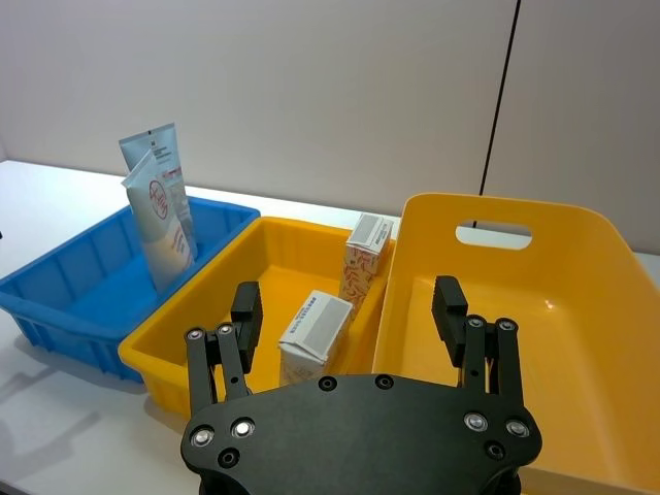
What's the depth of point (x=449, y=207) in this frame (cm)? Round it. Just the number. 42
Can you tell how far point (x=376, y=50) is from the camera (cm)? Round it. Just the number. 50
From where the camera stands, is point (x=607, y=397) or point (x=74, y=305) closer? point (x=607, y=397)
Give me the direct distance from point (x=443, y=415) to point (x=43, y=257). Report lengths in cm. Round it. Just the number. 46
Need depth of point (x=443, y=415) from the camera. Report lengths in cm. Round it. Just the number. 11
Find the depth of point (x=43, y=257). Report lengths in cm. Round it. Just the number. 42
